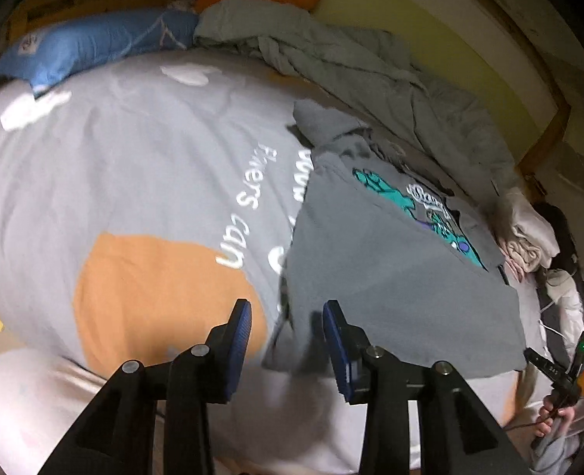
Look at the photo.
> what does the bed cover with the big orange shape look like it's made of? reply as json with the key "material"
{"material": "fabric"}
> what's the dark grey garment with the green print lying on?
a pale grey bed cover
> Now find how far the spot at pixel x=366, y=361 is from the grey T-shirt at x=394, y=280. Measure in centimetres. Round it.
13 cm.
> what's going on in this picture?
a black gripper is held over a bed where a dark grey garment with a green print is spread out on a pale grey cover with white letters and an orange shape.
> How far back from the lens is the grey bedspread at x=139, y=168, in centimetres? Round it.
16 cm.
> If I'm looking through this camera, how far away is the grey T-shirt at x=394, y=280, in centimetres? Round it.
19 cm.
